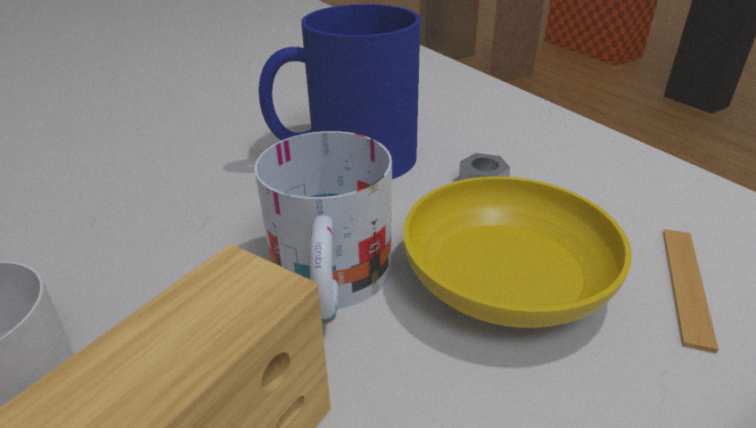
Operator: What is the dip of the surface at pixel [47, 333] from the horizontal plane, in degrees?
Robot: 88
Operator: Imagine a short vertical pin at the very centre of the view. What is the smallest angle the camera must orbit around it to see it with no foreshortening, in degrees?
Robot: 35
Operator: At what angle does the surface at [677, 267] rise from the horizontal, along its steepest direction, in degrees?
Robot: 0
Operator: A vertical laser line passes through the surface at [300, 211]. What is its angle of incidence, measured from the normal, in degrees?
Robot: 90
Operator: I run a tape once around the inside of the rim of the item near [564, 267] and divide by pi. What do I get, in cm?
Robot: 11.7
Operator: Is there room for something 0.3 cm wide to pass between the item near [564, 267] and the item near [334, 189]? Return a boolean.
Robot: true
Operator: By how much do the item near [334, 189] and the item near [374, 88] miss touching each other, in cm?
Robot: 6.3
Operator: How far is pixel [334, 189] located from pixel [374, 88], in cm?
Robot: 8.0
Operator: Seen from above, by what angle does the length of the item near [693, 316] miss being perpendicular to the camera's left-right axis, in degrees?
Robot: 19
